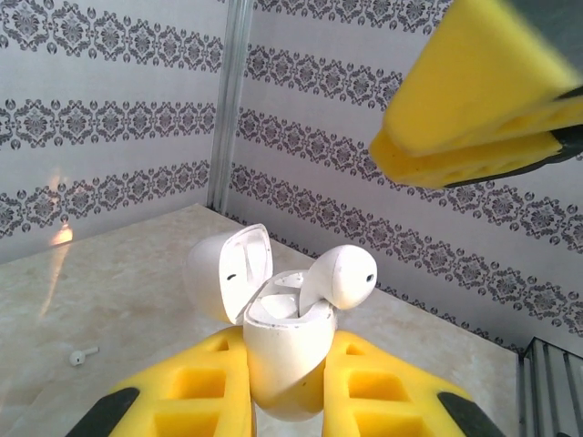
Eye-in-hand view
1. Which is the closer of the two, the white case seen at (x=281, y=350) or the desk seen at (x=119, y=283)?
the white case
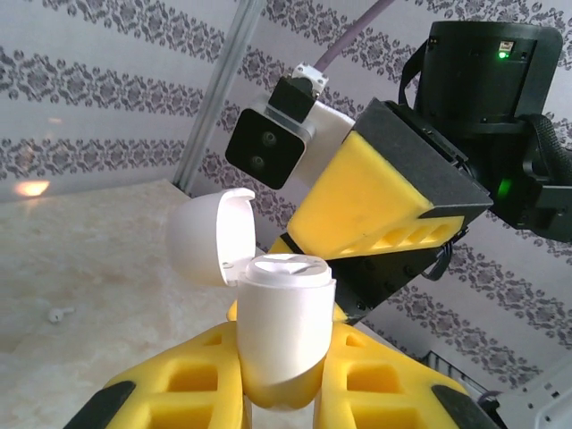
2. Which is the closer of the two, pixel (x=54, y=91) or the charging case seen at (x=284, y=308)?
the charging case seen at (x=284, y=308)
